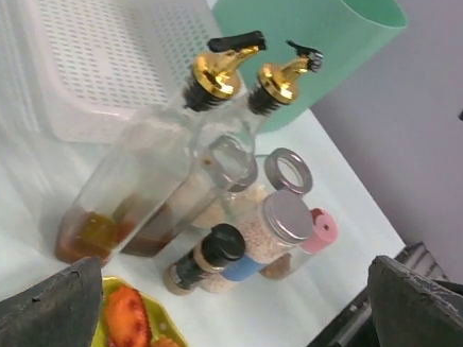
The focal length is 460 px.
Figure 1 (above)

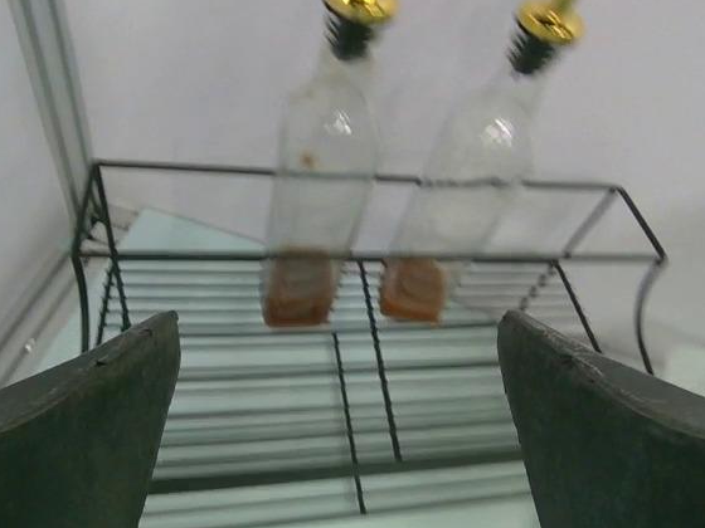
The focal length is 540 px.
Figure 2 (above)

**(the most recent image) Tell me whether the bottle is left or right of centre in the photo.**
right

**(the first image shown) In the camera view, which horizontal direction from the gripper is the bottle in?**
left

